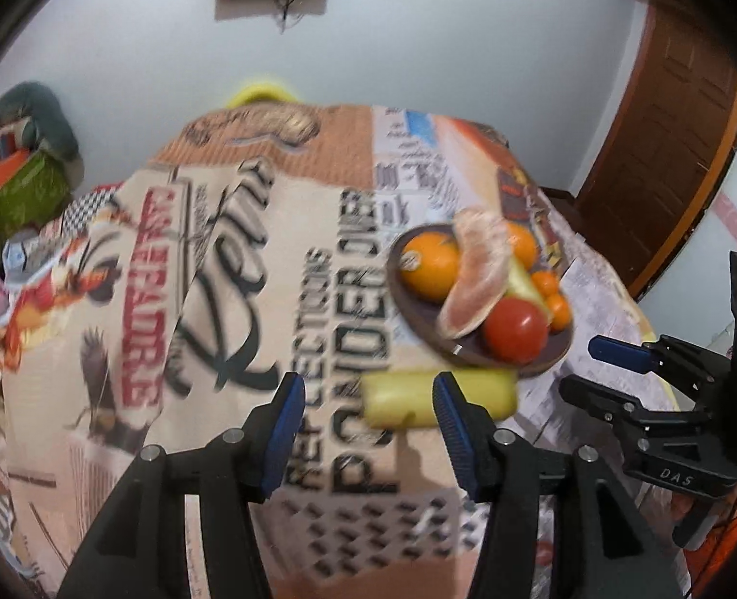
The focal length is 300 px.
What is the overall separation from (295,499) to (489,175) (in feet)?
1.540

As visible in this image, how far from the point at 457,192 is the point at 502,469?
1.266 ft

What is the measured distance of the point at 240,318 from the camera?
213 mm

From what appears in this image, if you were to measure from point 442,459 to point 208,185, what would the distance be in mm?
361

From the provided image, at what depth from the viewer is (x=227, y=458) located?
0.062 meters

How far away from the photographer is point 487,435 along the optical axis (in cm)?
7.3

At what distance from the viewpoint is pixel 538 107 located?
1.210 meters

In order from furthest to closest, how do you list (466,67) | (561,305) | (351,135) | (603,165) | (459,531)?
(603,165) > (466,67) > (351,135) > (561,305) > (459,531)

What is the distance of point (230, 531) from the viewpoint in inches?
1.61

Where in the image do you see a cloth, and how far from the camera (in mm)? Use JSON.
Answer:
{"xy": [224, 281], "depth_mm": 222}

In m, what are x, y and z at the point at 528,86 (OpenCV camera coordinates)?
(0.844, -1.131, 1.099)

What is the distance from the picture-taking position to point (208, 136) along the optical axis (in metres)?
0.335

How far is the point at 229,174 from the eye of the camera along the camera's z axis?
306mm

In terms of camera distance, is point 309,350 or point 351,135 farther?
point 351,135

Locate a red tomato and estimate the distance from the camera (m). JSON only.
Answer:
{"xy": [515, 330], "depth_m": 0.184}

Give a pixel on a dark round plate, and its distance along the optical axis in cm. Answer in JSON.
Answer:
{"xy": [420, 330], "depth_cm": 23.2}

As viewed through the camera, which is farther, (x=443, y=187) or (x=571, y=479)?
(x=443, y=187)

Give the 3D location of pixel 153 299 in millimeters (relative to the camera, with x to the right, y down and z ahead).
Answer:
(-173, -1, 194)

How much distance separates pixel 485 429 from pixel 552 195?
7.558 feet

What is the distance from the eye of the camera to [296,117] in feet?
1.370

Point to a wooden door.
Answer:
[660,135]
